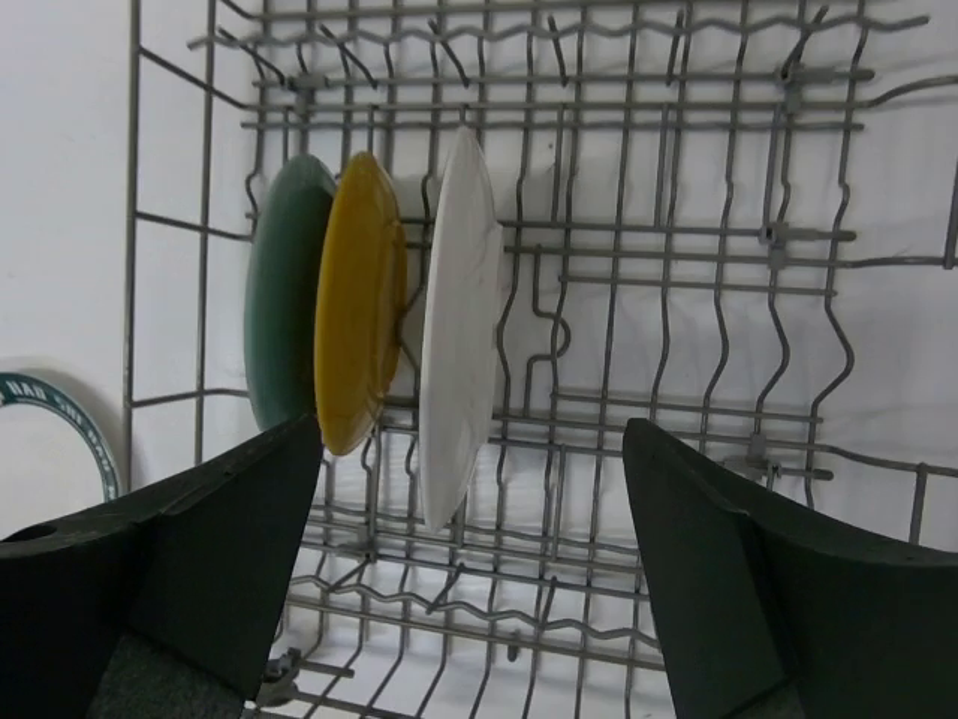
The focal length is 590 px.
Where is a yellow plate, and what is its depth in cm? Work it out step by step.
Position in the image: (361, 303)
Endpoints: (350, 449), (371, 155)
Apparent size = √((371 - 350)² + (449 - 155)²) = 295 px
Real size ≈ 13.0 cm
Depth = focal length × real size / apparent size = 590 × 13.0 / 295 = 26.0 cm
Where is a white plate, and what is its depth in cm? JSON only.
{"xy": [460, 358], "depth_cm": 22.1}
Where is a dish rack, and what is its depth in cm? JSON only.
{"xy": [511, 610], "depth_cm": 36.3}
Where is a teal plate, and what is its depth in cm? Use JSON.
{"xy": [291, 228], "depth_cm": 24.0}
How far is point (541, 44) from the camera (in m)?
0.335
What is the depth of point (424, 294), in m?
0.359
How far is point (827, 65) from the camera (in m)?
0.308
